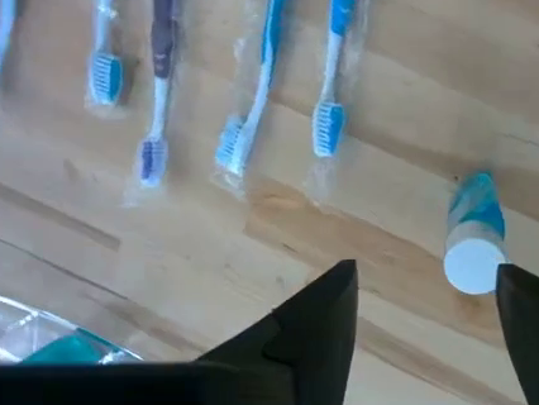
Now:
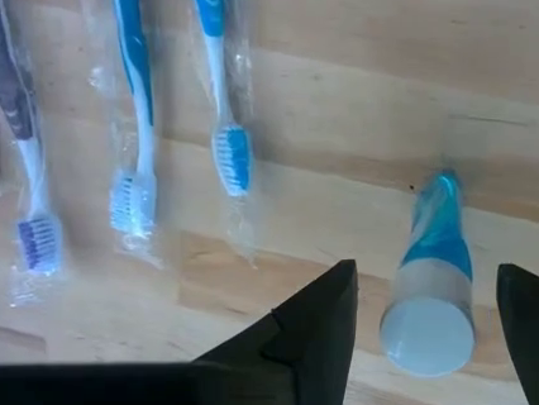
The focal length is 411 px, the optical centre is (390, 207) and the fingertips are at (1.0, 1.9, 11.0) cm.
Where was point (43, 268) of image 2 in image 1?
[151, 181]
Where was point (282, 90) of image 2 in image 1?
[377, 86]
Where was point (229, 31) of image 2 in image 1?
[350, 33]
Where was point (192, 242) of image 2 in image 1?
[272, 186]
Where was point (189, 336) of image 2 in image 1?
[243, 260]
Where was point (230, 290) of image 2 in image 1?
[290, 230]
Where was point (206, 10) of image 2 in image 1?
[337, 15]
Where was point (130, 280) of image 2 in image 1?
[212, 206]
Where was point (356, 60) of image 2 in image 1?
[437, 75]
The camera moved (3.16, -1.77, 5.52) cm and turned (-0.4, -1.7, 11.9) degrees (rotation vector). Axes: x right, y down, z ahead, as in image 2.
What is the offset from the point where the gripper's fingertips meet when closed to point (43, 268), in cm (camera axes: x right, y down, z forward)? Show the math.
Match in image 1: (151, 181)
Lens distortion: small
Corrected for the turn = (151, 181) rotated by (0.4, 1.7, -11.9) degrees = (166, 226)
Parallax in x = 166 - 43 = 123 px
Pixels from centre = 166 - 390 = -224 px
Depth = (focal length * move right - pixels from centre * move ahead) / parallax = (411 * 3.16 - (-224) * 5.52) / 123 = (1298.76 - (-1236.48)) / 123 = 2535.24 / 123 = 20.6 cm
Right of the camera ~ -17.6 cm
Down from the camera ~ 3.1 cm
Offset = (right, down, depth) - fingertips = (-17.6, 3.1, 20.6) - (1.0, 1.9, 11.0) = (-18.6, 1.2, 9.6) cm
Would the fingertips close on that exact spot? no
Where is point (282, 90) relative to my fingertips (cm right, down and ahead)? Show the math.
Match in image 1: (377, 86)
Lens distortion: small
Corrected for the turn = (377, 86) rotated by (0.4, 1.7, -11.9) degrees = (364, 87)
Parallax in x = 364 - 282 = 82 px
Pixels from centre = 364 - 390 = -26 px
Depth = (focal length * move right - pixels from centre * move ahead) / parallax = (411 * 3.16 - (-26) * 5.52) / 82 = (1298.76 - (-143.52)) / 82 = 1442.28 / 82 = 17.6 cm
Right of the camera = (x - centre x) * depth / focal length = (282 - 390) * 17.6 / 411 = -4.6 cm
Down from the camera = (y - centre y) * depth / focal length = (90 - 207) * 17.6 / 411 = -5.0 cm
Offset = (right, down, depth) - fingertips = (-4.6, -5.0, 17.6) - (1.0, 1.9, 11.0) = (-5.6, -6.9, 6.6) cm
Would the fingertips close on that exact spot? no
